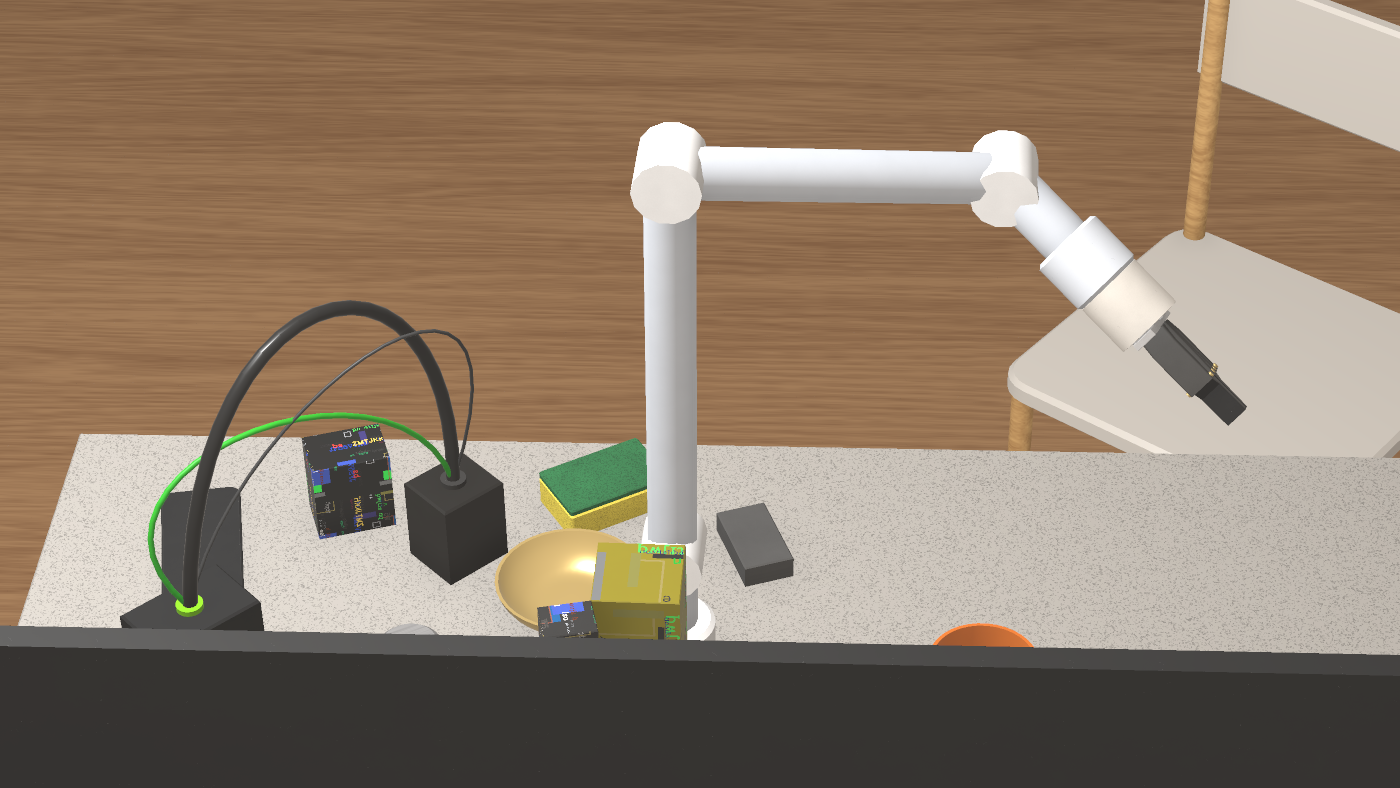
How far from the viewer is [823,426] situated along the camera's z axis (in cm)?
427.1

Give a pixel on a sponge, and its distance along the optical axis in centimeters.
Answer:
(598,487), 272.7 centimeters

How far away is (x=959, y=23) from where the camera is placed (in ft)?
16.836

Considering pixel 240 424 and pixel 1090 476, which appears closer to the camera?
pixel 1090 476

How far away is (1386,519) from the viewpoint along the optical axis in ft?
8.970

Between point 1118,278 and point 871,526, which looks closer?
point 1118,278

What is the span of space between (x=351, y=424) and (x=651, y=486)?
1.863m

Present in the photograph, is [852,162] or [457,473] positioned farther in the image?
[457,473]

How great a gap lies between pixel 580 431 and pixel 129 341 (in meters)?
0.714

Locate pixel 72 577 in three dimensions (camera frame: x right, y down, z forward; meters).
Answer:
(-0.565, 0.165, 2.691)

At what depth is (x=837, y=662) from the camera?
1.969m

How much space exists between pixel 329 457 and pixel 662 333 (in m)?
0.454

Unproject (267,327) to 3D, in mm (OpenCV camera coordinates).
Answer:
(-647, -100, 4470)

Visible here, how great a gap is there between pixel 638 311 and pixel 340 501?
1813mm

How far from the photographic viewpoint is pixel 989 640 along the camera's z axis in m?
2.522

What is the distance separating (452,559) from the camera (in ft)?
8.722

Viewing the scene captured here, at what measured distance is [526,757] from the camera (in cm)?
203.4

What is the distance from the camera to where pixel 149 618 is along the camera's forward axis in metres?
2.490
